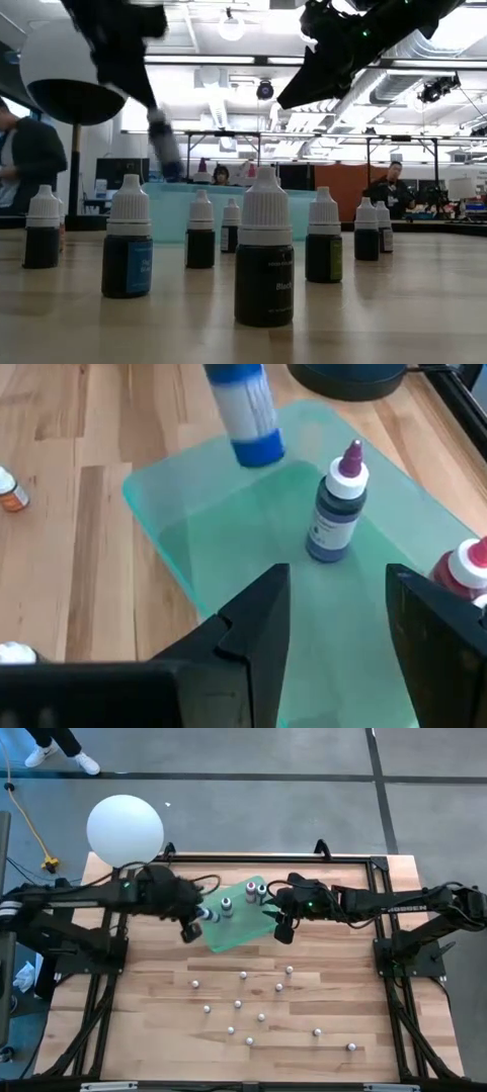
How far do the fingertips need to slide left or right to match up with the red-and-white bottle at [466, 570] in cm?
8.3 centimetres right
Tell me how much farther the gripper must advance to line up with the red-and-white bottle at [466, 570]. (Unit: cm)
~10.4 centimetres
